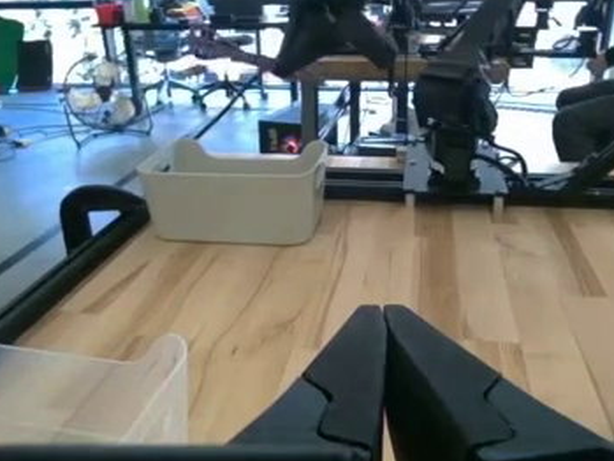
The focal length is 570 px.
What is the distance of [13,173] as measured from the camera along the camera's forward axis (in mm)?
3498

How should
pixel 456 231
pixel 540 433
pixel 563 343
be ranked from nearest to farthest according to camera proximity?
pixel 540 433, pixel 563 343, pixel 456 231

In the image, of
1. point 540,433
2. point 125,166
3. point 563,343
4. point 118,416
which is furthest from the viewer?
point 125,166

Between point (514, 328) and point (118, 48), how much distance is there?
3923 mm

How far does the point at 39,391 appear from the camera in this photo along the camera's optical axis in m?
0.384

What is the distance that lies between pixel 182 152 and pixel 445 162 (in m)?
0.323

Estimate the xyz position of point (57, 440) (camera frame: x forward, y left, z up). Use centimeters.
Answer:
(37.1, 16.0, -13.5)

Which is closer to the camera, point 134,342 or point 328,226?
point 134,342

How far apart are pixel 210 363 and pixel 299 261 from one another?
0.178 meters

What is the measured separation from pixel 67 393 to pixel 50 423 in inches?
1.14

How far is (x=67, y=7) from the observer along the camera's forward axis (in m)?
3.948

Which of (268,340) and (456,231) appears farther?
(456,231)

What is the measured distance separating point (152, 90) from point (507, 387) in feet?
13.957

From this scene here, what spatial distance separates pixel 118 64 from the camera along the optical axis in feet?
12.797

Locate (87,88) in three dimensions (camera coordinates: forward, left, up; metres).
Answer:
(3.981, 1.504, 0.971)

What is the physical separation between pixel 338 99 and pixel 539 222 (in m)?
2.184

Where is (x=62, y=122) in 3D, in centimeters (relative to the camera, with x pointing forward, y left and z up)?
(410.3, 172.2, 76.3)

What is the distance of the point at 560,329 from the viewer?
458mm

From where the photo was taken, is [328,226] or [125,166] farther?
[125,166]

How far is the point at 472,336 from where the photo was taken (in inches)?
17.96

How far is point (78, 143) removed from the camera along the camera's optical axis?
13.022 ft

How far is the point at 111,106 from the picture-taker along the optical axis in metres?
3.936

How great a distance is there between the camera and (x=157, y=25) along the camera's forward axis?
3.527 m
